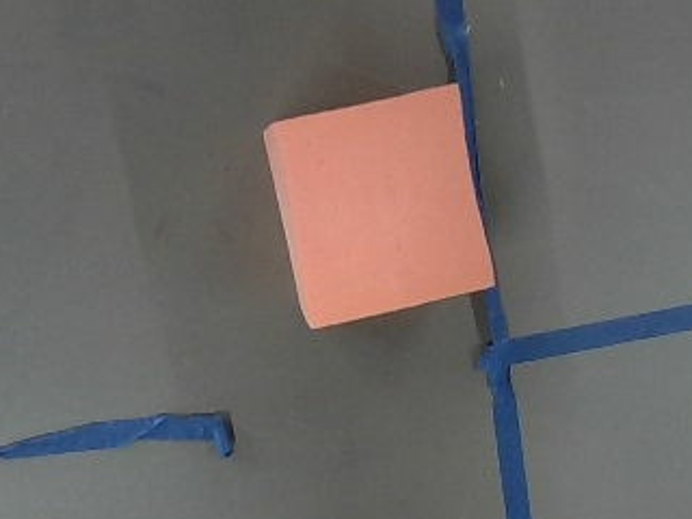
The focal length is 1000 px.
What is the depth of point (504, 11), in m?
0.354
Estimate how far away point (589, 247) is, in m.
0.376
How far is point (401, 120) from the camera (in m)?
0.298
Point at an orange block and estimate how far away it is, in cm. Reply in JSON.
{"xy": [373, 178], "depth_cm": 30.0}
